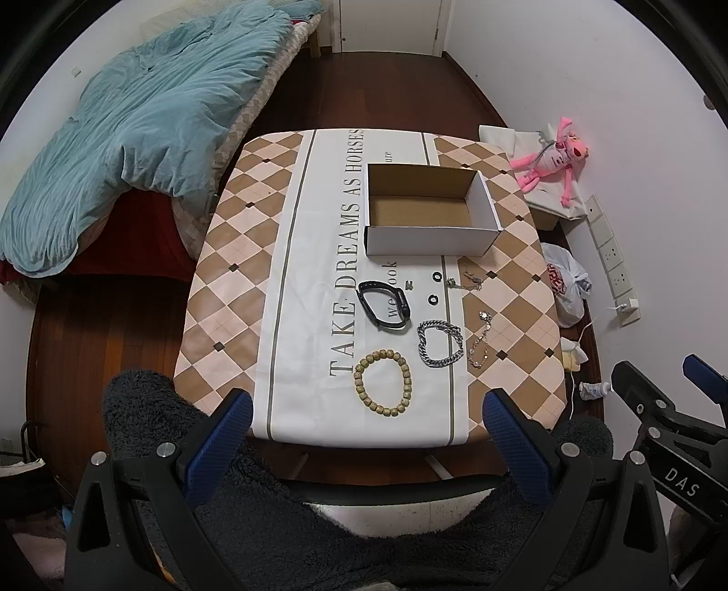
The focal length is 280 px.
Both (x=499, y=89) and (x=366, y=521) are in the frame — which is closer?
(x=366, y=521)

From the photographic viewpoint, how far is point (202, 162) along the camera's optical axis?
0.41 meters

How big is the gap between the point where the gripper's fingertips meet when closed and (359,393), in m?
0.21

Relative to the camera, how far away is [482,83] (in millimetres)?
1218

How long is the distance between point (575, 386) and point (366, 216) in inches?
35.18

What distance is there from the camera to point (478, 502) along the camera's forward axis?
0.29 m

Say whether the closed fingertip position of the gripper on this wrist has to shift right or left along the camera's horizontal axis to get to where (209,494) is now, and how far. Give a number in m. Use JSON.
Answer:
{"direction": "left", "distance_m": 0.051}

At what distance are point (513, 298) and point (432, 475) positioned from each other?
1.825ft

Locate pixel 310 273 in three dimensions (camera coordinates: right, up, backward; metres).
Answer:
(-0.077, 0.050, -0.383)

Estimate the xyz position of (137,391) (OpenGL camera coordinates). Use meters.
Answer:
(-0.296, -0.107, -0.260)

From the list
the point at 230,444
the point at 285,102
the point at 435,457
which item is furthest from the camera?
the point at 285,102

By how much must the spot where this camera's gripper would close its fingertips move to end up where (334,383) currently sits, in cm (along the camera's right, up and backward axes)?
(-3.8, -5.7, -20.2)

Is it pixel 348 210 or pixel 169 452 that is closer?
pixel 169 452

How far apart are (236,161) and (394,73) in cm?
161.5

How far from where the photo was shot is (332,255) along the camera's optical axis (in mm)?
393

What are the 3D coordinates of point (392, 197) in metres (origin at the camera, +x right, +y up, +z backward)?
(0.044, 0.182, -0.429)

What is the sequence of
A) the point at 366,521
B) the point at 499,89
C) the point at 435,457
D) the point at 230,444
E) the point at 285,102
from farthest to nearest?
the point at 285,102 > the point at 499,89 > the point at 435,457 > the point at 366,521 > the point at 230,444

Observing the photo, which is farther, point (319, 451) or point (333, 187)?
point (319, 451)

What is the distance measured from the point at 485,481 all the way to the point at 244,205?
58.7 centimetres

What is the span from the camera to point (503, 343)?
1.156 ft

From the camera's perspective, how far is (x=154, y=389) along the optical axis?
0.911 feet

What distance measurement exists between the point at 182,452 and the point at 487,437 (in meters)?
0.35

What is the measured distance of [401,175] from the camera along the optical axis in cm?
39.0

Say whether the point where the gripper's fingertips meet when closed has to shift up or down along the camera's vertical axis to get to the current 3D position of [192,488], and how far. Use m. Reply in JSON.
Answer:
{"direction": "down", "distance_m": 0.019}

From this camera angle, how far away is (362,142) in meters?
0.48

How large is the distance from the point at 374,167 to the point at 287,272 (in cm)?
19.9

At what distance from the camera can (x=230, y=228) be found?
410 mm
